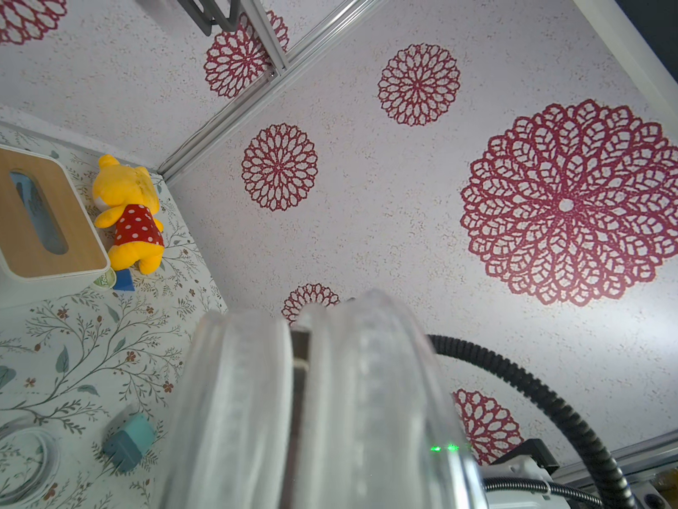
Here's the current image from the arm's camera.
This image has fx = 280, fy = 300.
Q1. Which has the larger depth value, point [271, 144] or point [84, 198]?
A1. Point [271, 144].

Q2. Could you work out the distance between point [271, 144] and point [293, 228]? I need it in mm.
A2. Roughly 212 mm.

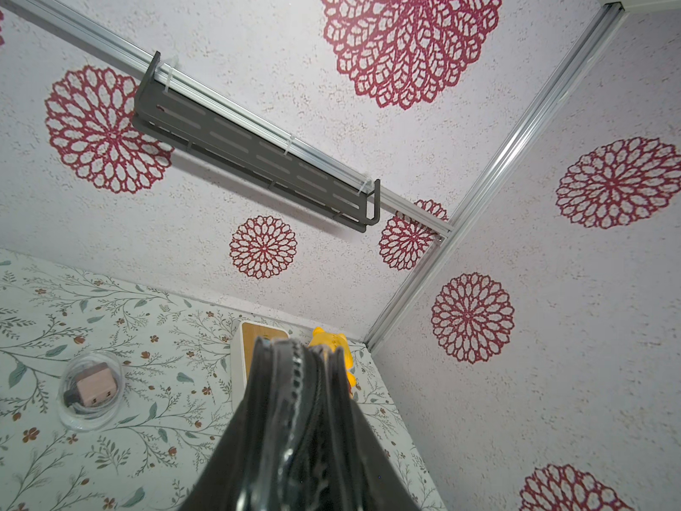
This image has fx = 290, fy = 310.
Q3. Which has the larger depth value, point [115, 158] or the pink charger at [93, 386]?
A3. Point [115, 158].

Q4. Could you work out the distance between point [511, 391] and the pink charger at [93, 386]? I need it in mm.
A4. Roughly 764 mm.

